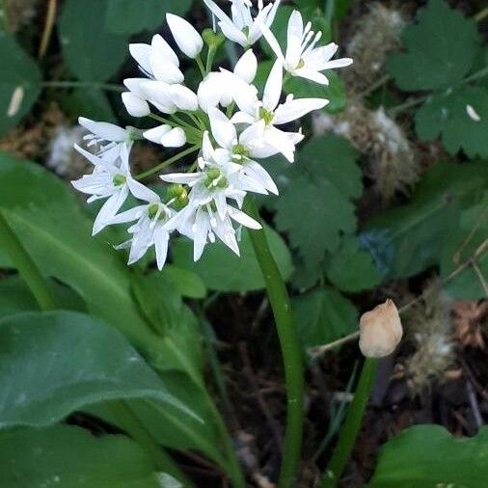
Camera-to-allium ursinum flower at (213, 200) range, in inches? Return JSON.
=> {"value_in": 8.6}
depth check: the green stem at (148, 442) vs the white petal at (297, 109), which is farther
Return JSON.
=> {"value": "green stem"}
Tell me the actual length of the papery bud husk. Answer in inches. Return JSON.
=> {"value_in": 0.4}
I'm curious how wide the allium ursinum flower at (213, 200) is. Answer in inches. Return JSON.
=> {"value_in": 0.8}
Tell me the width of the papery bud husk in the real world. Answer in inches. Return JSON.
=> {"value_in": 0.3}
